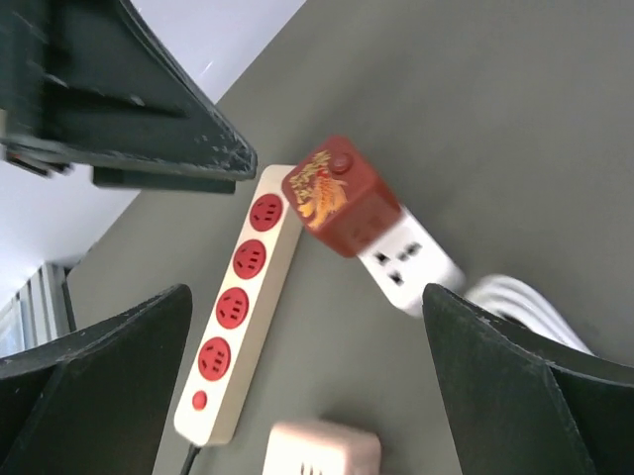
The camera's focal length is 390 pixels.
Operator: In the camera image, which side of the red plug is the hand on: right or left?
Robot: Left
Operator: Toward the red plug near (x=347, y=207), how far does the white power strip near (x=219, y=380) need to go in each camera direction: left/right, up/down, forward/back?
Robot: 0.099 meters right, 0.136 meters up, 0.082 meters back
